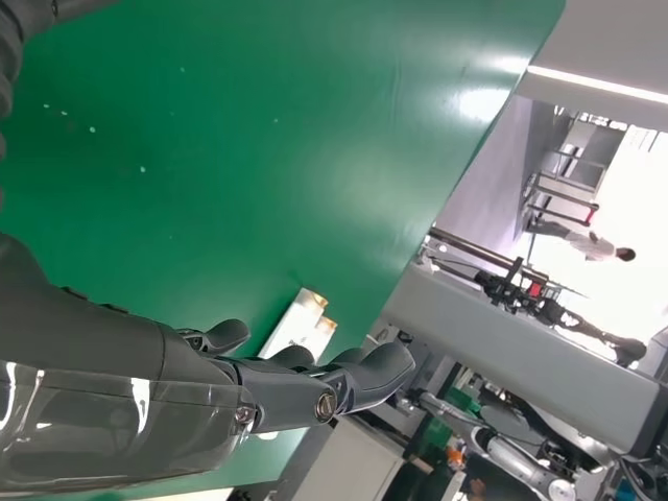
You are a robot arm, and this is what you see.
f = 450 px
Operator: In terms of depth, which comes first from the camera: the point at (x=586, y=377) or the point at (x=57, y=235)?
Robot: point at (x=57, y=235)
Operator: Need to know the nearer one: the point at (x=248, y=100) or the point at (x=265, y=220).
Robot: point at (x=248, y=100)
Operator: Report the depth value at the point at (x=276, y=315). Give it in cm. Round it.
Robot: 47
Operator: How much distance separates the camera from the point at (x=533, y=425), in cm? Round it.
Robot: 119
Operator: Checking: how far is the point at (x=84, y=31) from my camera right now, in cm? Round it.
Robot: 22
